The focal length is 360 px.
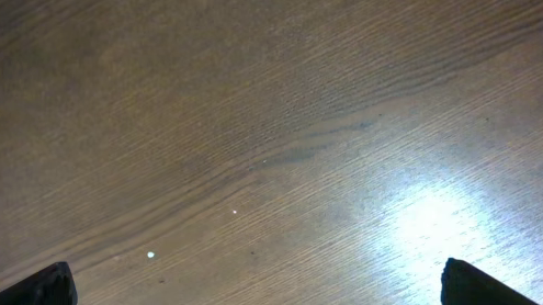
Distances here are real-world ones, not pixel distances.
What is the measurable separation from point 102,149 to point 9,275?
4.97 inches

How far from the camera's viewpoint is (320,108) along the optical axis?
27.3 cm

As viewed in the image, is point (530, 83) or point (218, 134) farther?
point (530, 83)

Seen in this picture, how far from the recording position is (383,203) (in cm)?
29.1

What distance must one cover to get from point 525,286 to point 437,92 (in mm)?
191

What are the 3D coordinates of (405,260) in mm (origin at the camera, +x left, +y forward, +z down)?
(-110, 302, 89)

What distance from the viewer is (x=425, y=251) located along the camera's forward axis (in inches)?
11.93

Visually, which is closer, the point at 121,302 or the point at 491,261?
the point at 121,302

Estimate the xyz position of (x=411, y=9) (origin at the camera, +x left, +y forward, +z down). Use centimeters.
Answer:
(-10.3, 27.0, -10.6)

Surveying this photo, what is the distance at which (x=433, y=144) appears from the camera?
289 millimetres

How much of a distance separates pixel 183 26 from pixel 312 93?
0.106m

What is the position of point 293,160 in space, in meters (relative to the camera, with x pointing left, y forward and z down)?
(-0.016, 0.276, 0.006)

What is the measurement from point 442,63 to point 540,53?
7.8 cm

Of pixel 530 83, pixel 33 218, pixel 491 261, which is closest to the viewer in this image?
pixel 33 218

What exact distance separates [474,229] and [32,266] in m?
0.358

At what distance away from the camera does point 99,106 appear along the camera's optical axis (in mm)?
251

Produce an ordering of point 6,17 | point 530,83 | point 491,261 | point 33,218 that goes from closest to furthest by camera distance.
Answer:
point 6,17 < point 33,218 < point 530,83 < point 491,261

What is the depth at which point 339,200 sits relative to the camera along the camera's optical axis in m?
0.286

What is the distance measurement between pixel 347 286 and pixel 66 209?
0.762ft

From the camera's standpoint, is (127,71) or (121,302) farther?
(121,302)

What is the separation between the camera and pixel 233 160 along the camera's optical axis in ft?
0.887

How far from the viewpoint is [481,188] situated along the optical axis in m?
0.301

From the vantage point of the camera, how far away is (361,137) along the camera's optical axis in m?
0.280
